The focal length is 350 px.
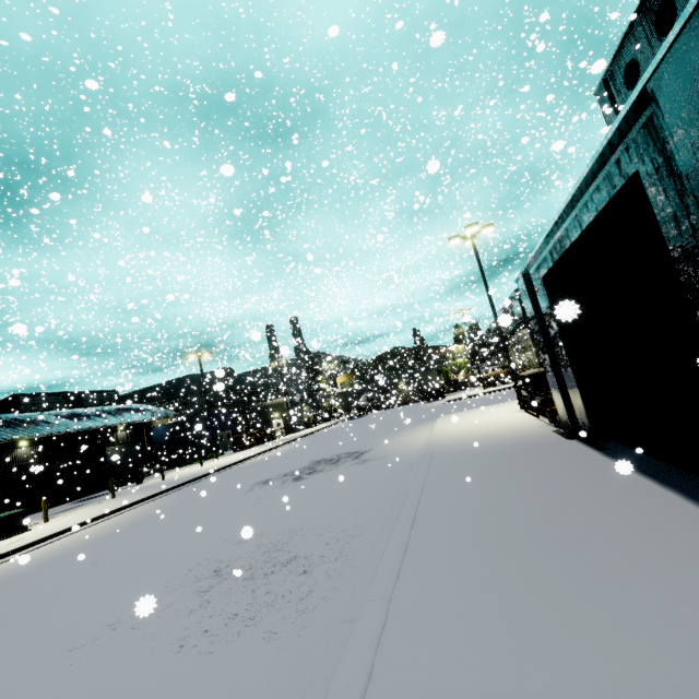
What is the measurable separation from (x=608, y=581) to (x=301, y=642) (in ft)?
11.5

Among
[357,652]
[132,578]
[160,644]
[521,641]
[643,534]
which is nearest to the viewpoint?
[521,641]

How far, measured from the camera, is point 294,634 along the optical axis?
4426 millimetres

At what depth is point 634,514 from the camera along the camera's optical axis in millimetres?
4793

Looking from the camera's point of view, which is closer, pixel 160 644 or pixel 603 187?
pixel 160 644

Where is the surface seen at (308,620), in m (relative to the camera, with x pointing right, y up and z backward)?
(-0.54, -3.60, -4.64)

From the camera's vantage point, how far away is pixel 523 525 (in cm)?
525

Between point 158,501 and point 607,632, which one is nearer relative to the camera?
point 607,632

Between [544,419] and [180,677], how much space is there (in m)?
13.3

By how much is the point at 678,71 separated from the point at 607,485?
5.80 metres

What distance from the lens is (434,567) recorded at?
4684mm

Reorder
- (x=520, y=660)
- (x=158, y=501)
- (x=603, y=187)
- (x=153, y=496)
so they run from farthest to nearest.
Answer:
(x=153, y=496) > (x=158, y=501) > (x=603, y=187) > (x=520, y=660)

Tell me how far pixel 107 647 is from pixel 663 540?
7.65 m

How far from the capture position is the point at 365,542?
671 centimetres

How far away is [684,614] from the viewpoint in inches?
117

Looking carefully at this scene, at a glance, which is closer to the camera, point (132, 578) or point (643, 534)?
point (643, 534)

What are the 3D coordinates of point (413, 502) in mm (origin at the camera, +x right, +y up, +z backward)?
(1347, -3235, -7367)

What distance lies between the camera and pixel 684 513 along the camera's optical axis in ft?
14.9

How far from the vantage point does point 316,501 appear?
10.5 meters

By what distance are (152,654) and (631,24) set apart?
24962 millimetres

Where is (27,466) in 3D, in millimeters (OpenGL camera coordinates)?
(-28285, -10325, -30734)

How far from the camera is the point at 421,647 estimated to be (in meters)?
3.32

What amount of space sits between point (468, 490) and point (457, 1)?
60.3 ft
